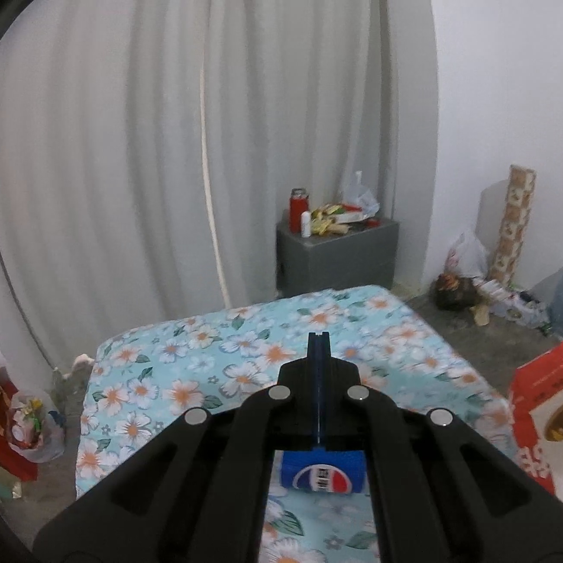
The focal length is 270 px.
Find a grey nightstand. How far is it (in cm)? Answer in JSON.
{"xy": [340, 260], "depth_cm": 113.4}
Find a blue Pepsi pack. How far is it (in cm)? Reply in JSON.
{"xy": [322, 472], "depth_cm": 18.8}
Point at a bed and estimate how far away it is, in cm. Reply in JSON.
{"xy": [188, 368], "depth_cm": 35.7}
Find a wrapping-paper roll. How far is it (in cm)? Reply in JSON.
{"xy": [513, 225], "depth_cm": 116.1}
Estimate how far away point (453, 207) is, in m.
1.316
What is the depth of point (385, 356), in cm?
39.3
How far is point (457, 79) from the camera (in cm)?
95.1
